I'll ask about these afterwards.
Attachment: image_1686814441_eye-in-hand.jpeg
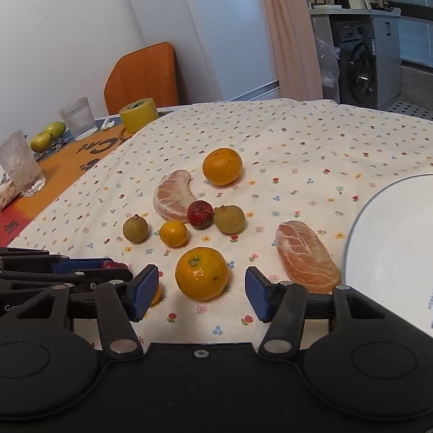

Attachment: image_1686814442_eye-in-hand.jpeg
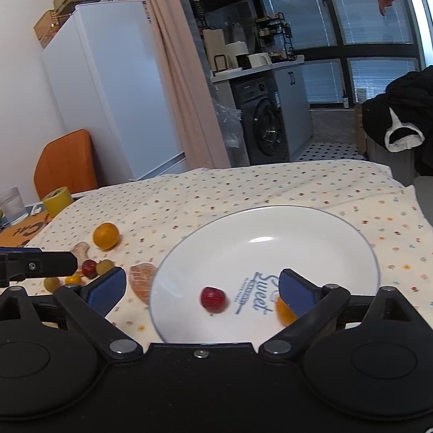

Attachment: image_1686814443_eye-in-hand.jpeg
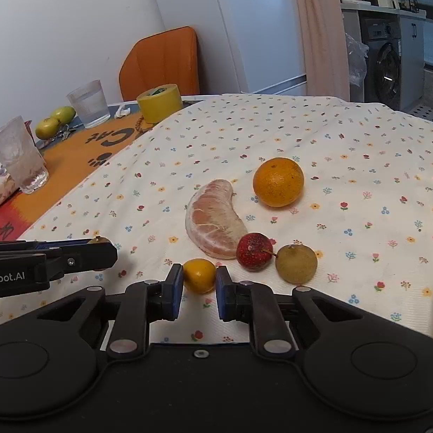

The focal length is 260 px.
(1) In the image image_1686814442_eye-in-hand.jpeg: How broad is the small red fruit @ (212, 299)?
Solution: I'd put it at 2.5 centimetres.
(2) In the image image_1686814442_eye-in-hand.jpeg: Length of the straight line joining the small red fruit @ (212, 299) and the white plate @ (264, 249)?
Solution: 9.0 centimetres or so.
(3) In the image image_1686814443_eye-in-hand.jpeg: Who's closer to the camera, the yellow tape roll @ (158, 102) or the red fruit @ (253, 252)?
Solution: That's the red fruit.
